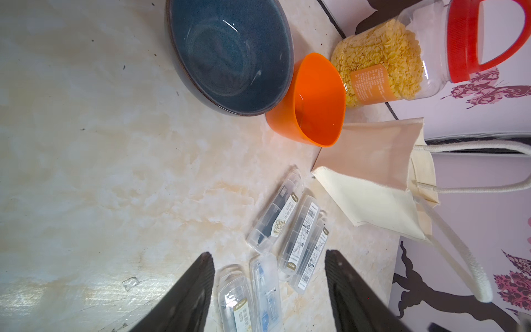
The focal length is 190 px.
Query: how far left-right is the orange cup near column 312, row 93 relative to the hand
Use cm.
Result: Right by 7.6cm
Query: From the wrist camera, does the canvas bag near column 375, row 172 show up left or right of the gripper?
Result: Right
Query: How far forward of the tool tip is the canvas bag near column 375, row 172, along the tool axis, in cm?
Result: Approximately 18.2cm
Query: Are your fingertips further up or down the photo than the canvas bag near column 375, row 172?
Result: Down
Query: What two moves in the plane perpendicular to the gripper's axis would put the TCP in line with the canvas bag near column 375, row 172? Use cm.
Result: Right by 16.4cm / down by 5.6cm
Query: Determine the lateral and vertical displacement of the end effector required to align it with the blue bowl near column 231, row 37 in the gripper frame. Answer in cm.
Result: Left by 4.6cm / up by 11.1cm
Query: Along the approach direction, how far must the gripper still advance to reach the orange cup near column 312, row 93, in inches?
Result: Approximately 10.4in
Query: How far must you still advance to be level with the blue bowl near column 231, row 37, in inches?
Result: Approximately 8.3in
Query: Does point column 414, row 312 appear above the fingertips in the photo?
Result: No
